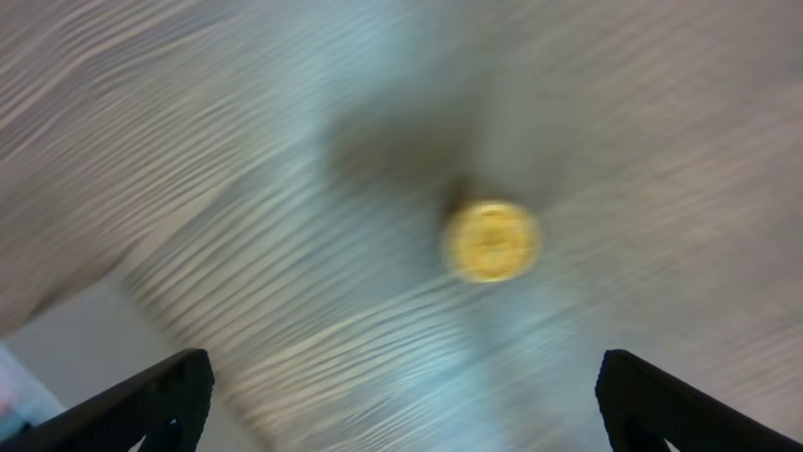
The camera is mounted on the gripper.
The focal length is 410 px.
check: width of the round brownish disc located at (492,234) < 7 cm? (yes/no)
Yes.
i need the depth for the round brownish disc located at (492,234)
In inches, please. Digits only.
9.6
